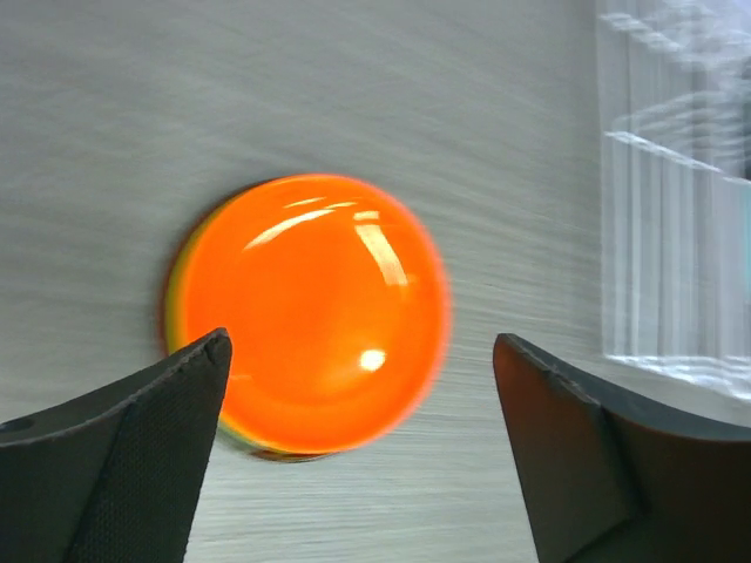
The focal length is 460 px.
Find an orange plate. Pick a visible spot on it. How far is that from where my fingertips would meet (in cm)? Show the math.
Where the fingertips would meet: pixel (366, 340), depth ≈ 14.9 cm
Orange plate: pixel (319, 272), depth ≈ 26.2 cm
Ahead = object depth − fingertip depth = 26.2 − 14.9 = 11.3 cm
Right of the fingertips ≈ -2.9 cm
Down from the fingertips ≈ -2.5 cm
Distance = √(ahead² + right² + down²) = √(11.3² + (-2.9)² + (-2.5)²) = 11.9 cm
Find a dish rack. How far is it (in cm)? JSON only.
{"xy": [674, 58], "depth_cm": 48.1}
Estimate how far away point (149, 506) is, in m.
0.094
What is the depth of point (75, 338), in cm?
22.1
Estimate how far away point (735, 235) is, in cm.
51.0
